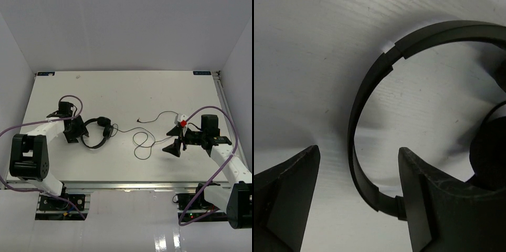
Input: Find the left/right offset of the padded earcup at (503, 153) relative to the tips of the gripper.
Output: right: 11.7 centimetres
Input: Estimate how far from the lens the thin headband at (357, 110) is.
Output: 12.7 centimetres
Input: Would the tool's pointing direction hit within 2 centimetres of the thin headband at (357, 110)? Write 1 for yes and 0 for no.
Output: 0
